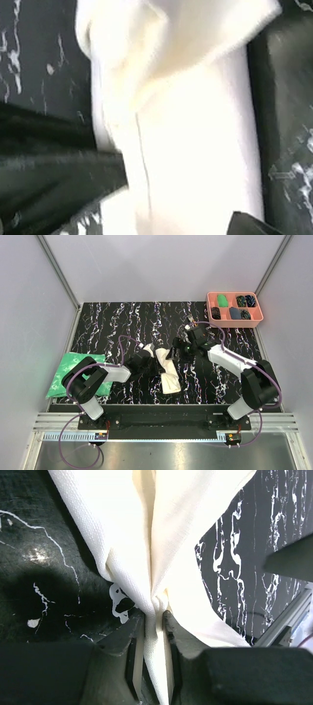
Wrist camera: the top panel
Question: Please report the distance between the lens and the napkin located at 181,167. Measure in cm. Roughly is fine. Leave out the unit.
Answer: 21

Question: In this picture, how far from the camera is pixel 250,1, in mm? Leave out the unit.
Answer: 178

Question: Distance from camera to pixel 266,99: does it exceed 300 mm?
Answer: Nope.

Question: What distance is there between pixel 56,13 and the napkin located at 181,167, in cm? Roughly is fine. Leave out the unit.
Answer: 11

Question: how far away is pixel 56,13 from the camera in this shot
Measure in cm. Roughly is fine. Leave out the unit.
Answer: 26

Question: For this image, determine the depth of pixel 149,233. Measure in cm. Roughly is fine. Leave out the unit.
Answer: 22

